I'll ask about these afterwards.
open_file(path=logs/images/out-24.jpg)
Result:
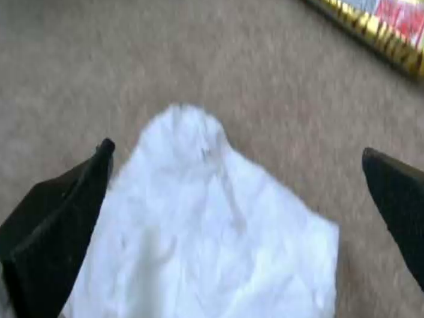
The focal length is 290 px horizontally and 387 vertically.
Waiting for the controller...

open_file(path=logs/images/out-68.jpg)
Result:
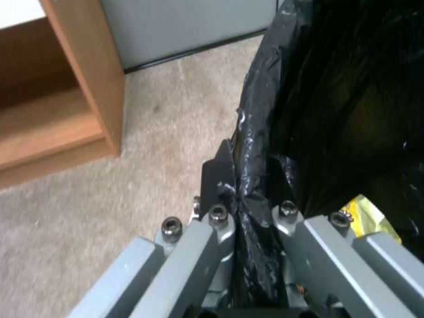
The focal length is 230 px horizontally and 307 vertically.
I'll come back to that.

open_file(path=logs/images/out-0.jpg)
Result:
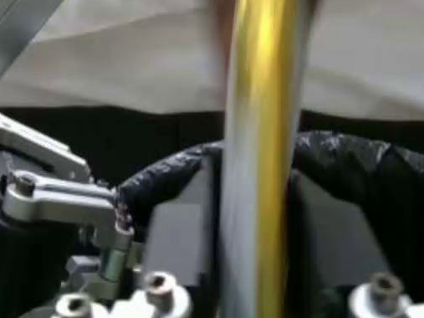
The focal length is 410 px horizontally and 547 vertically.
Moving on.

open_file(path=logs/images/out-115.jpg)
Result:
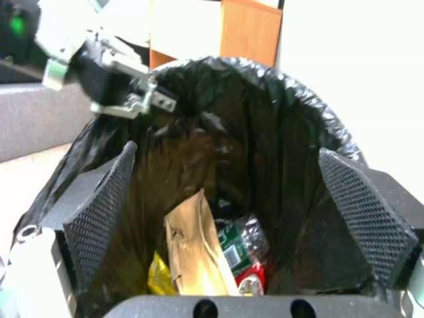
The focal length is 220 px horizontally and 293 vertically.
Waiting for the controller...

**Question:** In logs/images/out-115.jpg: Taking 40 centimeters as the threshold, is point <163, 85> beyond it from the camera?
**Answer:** nope

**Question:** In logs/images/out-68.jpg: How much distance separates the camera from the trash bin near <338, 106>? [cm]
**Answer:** roughly 18.8 centimeters

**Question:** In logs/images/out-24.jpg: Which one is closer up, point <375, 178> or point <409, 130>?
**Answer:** point <375, 178>

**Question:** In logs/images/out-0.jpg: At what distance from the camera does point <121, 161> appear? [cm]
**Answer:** roughly 49.2 centimeters

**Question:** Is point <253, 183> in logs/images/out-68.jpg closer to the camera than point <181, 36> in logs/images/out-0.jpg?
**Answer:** yep

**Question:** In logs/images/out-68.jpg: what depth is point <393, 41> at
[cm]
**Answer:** roughly 16.6 centimeters

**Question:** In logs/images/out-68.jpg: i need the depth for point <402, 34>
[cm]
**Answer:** roughly 16.2 centimeters

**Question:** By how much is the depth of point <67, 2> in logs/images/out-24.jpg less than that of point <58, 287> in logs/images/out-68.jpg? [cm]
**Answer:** 17.0 centimeters

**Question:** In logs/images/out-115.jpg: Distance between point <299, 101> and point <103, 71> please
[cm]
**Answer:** roughly 16.5 centimeters

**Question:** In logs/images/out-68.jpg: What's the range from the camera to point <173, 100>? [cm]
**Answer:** roughly 65.4 centimeters

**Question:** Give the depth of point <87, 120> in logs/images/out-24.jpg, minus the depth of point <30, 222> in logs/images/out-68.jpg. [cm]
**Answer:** -29.0 centimeters

